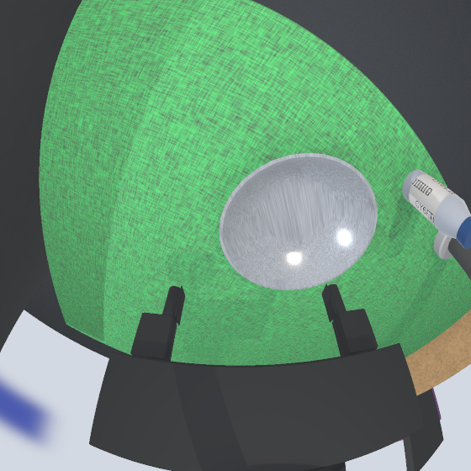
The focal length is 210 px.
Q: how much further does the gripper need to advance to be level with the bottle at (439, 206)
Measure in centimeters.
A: 5.2
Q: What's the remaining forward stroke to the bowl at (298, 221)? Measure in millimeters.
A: 116
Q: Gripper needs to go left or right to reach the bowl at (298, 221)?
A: right
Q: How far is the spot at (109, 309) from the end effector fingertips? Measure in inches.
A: 15.9
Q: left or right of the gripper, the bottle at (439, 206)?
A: right
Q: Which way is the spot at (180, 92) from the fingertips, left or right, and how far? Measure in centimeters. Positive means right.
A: -6.6
